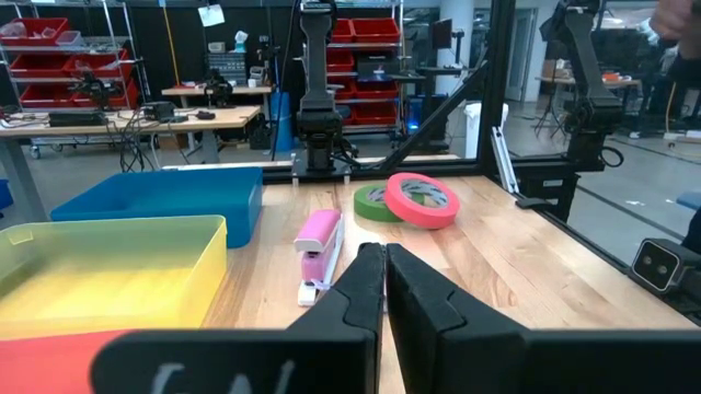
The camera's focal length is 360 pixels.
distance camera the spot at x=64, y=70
Its depth is about 11.5 ft.
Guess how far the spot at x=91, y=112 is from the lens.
6.5 ft or so.
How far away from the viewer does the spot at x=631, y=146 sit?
It's about 14.3 ft away.
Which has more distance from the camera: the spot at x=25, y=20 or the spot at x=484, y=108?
The spot at x=25, y=20 is the farther one.
